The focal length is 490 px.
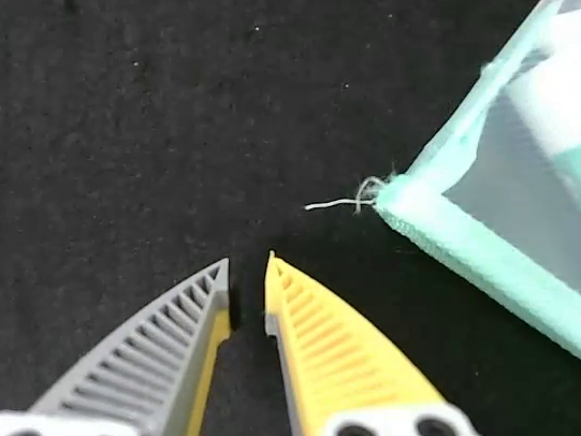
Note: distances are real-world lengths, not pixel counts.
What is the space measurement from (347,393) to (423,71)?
0.314ft

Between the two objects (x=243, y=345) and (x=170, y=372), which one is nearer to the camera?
(x=170, y=372)

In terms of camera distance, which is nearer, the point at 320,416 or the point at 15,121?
the point at 320,416

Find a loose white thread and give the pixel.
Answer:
(336, 204)

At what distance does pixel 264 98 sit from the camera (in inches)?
5.62

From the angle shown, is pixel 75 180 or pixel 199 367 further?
pixel 75 180

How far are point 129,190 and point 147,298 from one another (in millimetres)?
32

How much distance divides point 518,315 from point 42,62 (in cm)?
15.6

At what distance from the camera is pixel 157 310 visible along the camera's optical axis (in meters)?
0.10

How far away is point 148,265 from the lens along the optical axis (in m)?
0.14

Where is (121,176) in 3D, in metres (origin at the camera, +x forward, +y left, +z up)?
(0.143, 0.051, 0.012)

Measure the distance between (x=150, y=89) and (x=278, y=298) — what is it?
77 millimetres

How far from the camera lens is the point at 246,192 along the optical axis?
142mm

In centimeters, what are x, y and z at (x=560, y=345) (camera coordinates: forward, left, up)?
(13.3, -6.9, -3.3)

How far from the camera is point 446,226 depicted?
11.8 centimetres

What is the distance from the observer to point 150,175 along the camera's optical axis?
14.3 centimetres

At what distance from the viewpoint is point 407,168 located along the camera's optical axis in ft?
0.46

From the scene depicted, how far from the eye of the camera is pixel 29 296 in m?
0.14
